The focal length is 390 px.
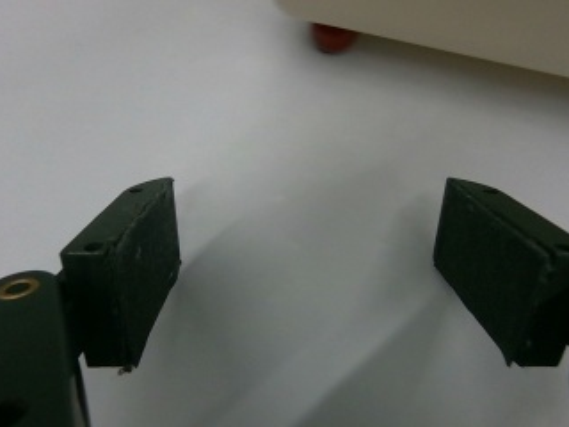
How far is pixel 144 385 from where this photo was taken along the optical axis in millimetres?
112

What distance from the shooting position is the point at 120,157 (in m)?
0.141

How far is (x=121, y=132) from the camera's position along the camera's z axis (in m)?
0.145

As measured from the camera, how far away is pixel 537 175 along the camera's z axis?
13.2 cm

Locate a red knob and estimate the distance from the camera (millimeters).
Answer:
(335, 36), 148 millimeters

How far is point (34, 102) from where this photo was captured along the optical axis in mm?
152

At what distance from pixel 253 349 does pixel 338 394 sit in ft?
0.090

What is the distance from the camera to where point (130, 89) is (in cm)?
15.3

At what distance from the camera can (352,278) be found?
0.122m

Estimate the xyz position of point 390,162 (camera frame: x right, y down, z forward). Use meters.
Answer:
(0.037, -0.018, 0.137)

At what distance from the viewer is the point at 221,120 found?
146mm

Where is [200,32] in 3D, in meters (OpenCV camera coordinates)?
(-0.036, -0.077, 0.163)

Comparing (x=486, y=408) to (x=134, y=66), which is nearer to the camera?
(x=486, y=408)

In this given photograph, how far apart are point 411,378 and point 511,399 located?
1.09 inches

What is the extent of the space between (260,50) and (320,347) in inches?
4.62

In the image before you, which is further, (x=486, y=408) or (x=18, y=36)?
(x=18, y=36)

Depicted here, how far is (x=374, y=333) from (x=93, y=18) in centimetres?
17.4
